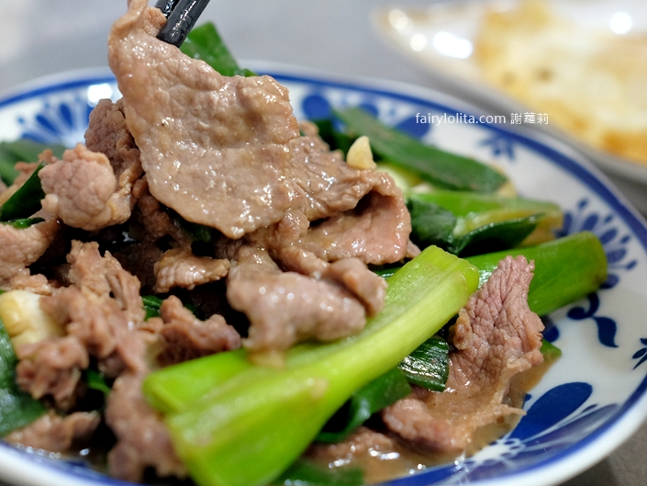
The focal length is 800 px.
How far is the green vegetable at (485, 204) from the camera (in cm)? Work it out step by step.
Edges: (409, 198), (562, 212)
Actual size: about 4.6 cm
Size in the image = sqrt((562 - 409)^2 + (212 - 198)^2) = 154 px
Distance from the camera = focal length * actual size / size in the image = 800 * 4.6 / 154 = 23.9 cm
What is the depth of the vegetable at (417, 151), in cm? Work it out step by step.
Edges: (333, 111), (501, 186)
Actual size: about 6.2 cm
Size in the image = sqrt((501 - 333)^2 + (186 - 111)^2) = 184 px
Distance from the camera = focal length * actual size / size in the image = 800 * 6.2 / 184 = 27.0 cm
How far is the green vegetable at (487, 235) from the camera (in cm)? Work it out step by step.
Edges: (408, 202), (543, 216)
Actual size: about 3.8 cm
Size in the image = sqrt((543 - 408)^2 + (216 - 202)^2) = 136 px
Distance from the camera = focal length * actual size / size in the image = 800 * 3.8 / 136 = 22.4 cm
